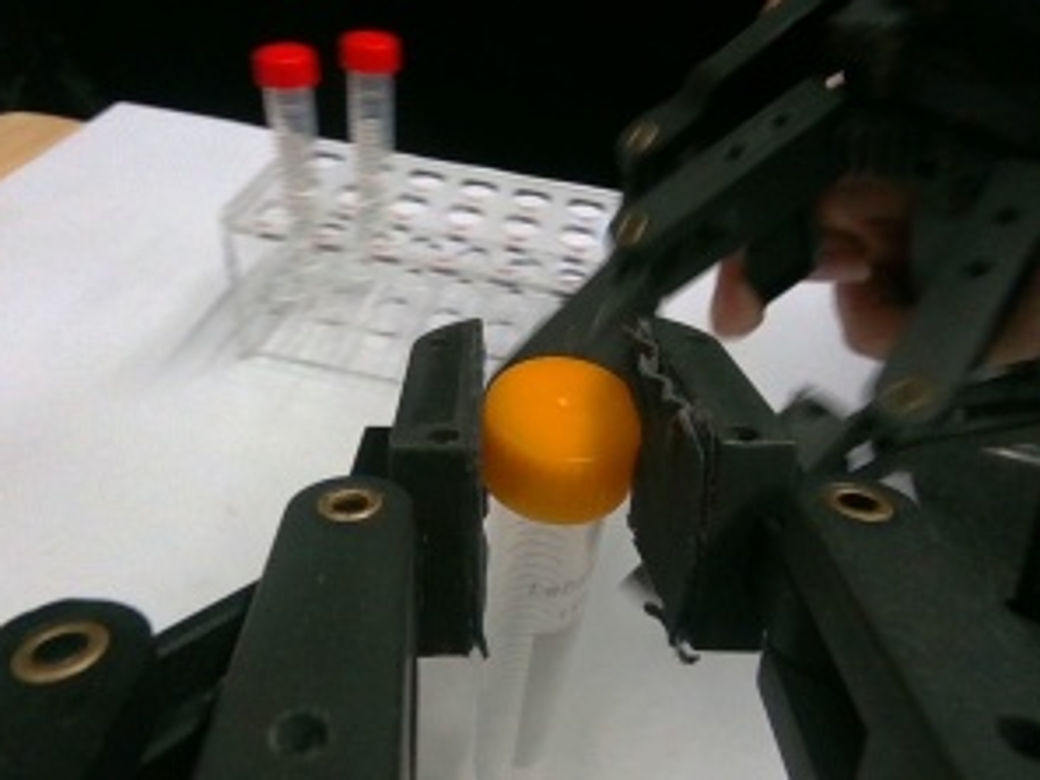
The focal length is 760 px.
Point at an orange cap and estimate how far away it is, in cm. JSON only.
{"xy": [562, 421], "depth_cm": 8.4}
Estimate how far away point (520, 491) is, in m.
0.084
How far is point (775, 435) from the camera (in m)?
0.073
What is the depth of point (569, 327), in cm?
13.1
